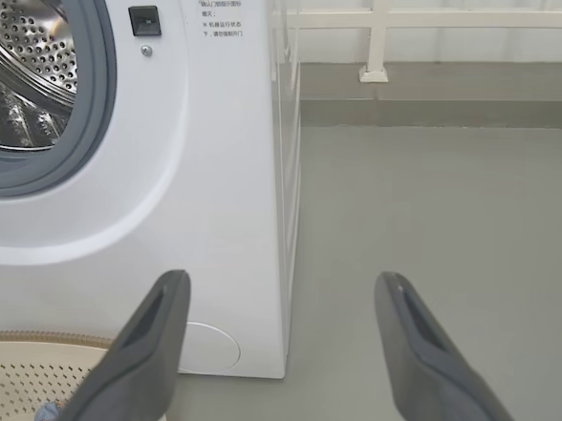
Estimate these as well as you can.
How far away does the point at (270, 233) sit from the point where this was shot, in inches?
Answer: 16.6 inches
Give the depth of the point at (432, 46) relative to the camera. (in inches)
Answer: 45.6 inches
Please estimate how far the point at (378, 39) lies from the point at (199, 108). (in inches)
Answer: 31.7 inches
